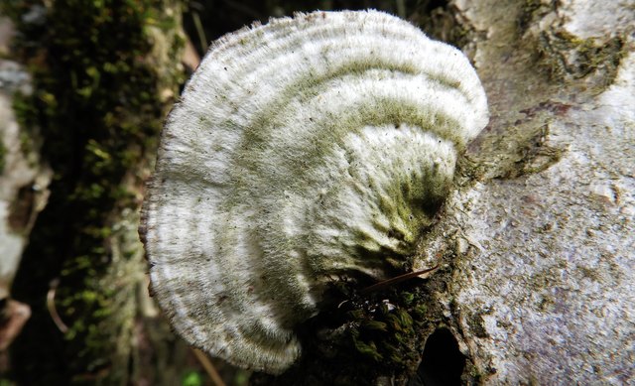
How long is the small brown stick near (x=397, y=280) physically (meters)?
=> 0.013
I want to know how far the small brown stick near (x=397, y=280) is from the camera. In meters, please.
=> 0.080
